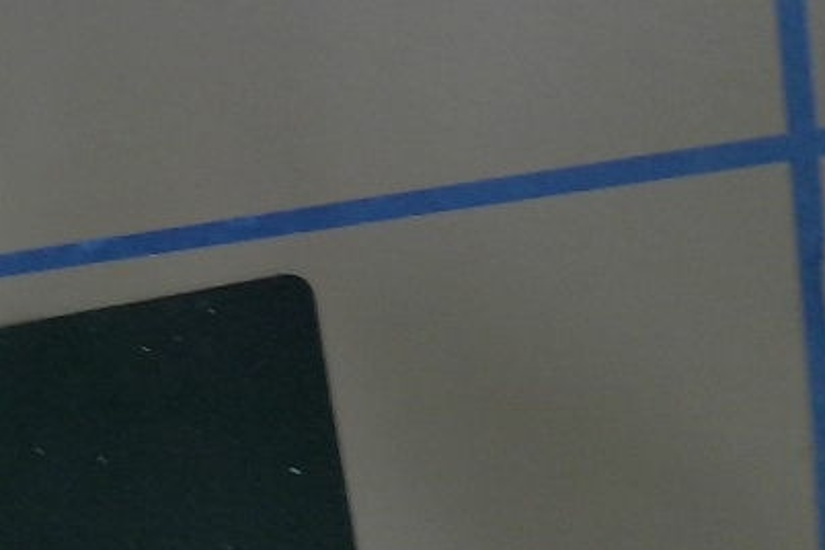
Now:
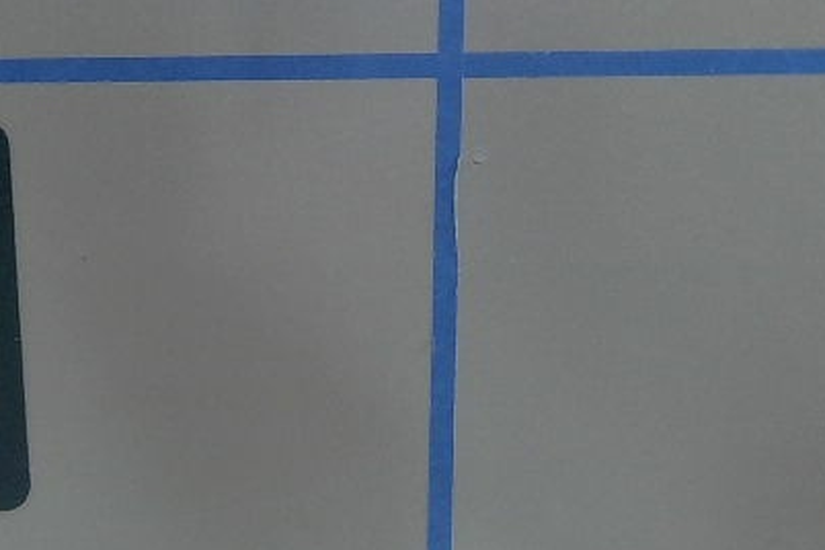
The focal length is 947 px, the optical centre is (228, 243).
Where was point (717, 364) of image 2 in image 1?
out of view
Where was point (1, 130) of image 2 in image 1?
[304, 281]
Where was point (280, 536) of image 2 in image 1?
out of view
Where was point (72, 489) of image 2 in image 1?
out of view
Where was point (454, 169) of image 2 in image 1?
[820, 261]
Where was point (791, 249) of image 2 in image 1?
out of view
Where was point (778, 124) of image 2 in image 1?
out of view
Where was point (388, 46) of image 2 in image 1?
[727, 135]
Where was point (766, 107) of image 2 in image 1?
out of view
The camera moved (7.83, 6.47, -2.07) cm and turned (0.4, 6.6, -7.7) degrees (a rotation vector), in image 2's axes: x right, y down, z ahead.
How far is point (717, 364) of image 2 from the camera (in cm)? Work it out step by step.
In image 1: out of view, so can't triangulate
Depth ~ 38.3 cm
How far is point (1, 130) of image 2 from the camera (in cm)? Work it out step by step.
In image 1: (304, 281)
Lens distortion: small
Corrected for the turn = (304, 281) rotated by (-0.4, -6.6, 7.7) degrees = (189, 290)
Shift in x = 189 - 1 = 188 px
Pixels from centre = 189 - 228 = -39 px
Depth = (focal length * move right - pixels from centre * move ahead) / shift = (947 * 7.83 - (-39) * (-2.07)) / 188 = (7415.01 - 80.73) / 188 = 7334.28 / 188 = 39.0 cm
